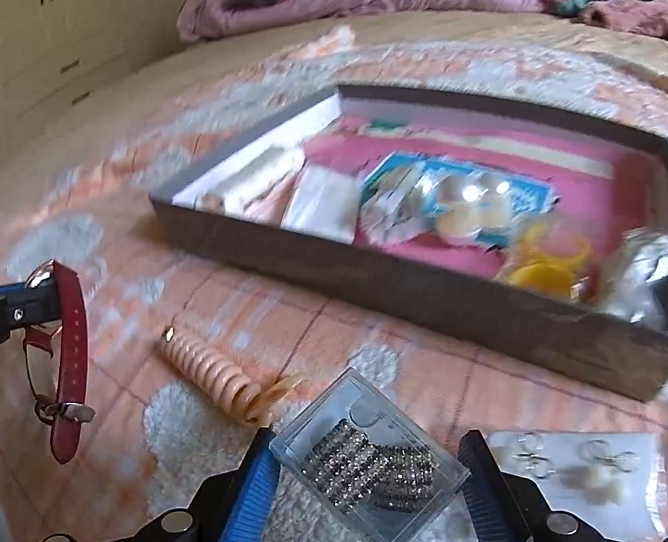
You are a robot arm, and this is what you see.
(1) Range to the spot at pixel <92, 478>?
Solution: Approx. 15.7 cm
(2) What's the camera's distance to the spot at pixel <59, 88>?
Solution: Approx. 179.8 cm
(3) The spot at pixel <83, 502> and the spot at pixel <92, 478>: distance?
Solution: Approx. 1.3 cm
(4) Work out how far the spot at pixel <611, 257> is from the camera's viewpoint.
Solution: Approx. 16.9 cm
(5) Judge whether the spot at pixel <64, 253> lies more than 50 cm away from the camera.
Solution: No
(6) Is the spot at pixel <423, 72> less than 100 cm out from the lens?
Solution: Yes
